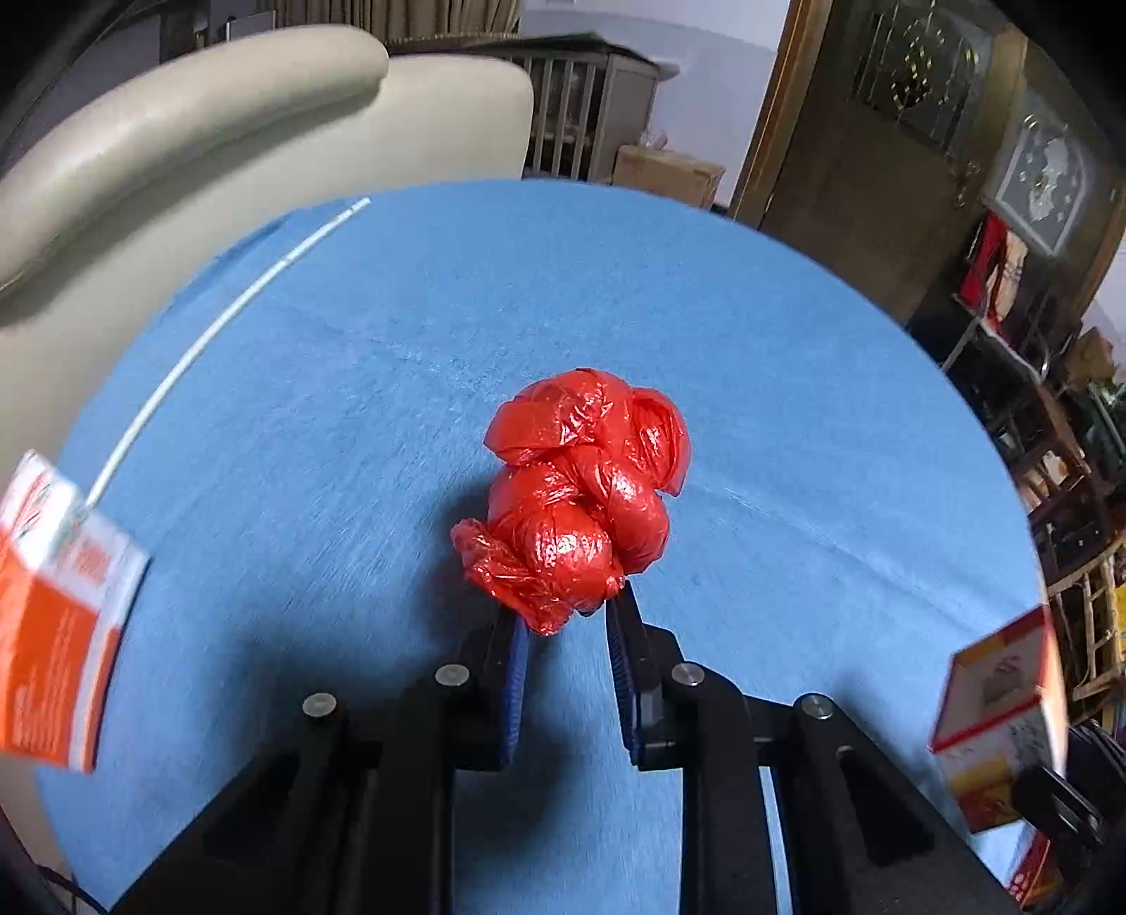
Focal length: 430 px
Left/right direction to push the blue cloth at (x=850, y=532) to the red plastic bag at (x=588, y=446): left.
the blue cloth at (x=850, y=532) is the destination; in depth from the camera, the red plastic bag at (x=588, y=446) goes farther
